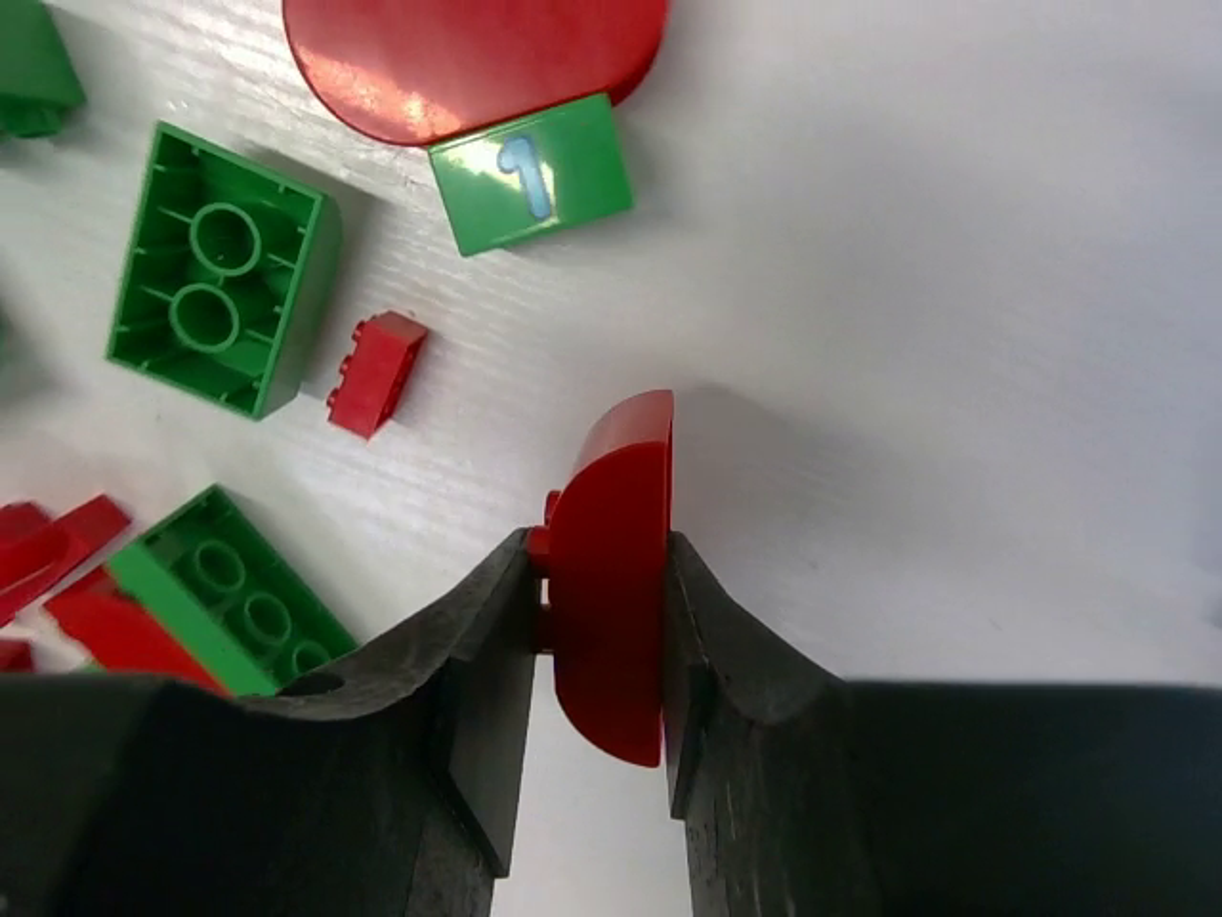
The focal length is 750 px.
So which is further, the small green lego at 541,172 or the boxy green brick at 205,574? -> Of the small green lego at 541,172 and the boxy green brick at 205,574, the one with the larger depth is the boxy green brick.
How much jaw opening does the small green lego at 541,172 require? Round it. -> The real-world width of the small green lego at 541,172 is close to 2 cm.
